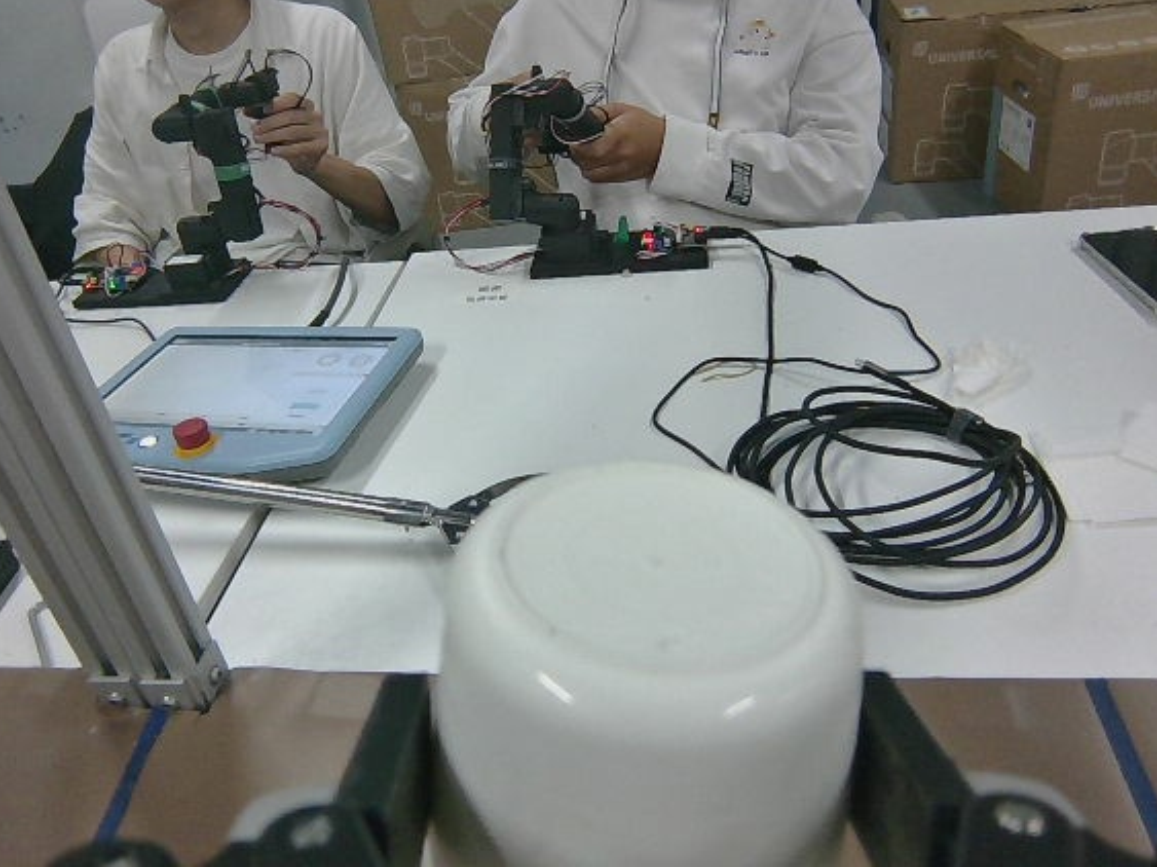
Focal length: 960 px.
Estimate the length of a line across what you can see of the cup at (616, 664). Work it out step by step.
True size: about 5.5 cm
Edge pixels: (440, 664), (862, 664)
Size in pixels = 862 - 440 = 422 px
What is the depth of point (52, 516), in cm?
44.2
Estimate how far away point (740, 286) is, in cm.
98.6
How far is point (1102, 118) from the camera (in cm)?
228.4
